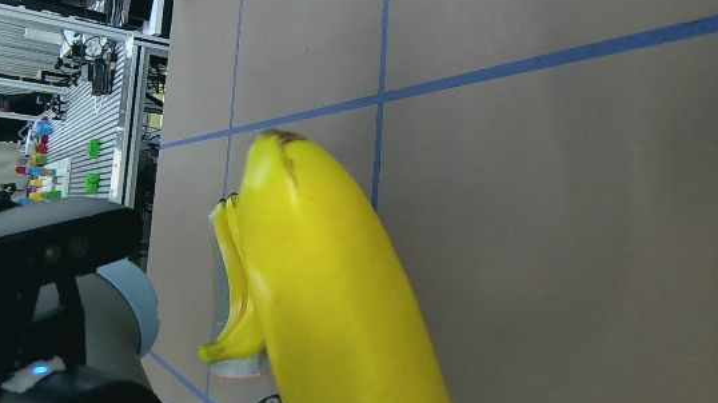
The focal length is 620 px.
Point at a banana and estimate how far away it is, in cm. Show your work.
Pixel: (332, 306)
Endpoints: (263, 335), (406, 278)
Span in the image = √((406 - 263)² + (335 - 278)²) = 154 px
True span ≈ 3.9 cm
Distance from the camera = focal length · true span / span in the image = 620 · 3.9 / 154 = 15.7 cm
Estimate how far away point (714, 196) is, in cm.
33.0
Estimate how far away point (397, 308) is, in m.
0.153
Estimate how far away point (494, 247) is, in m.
0.460
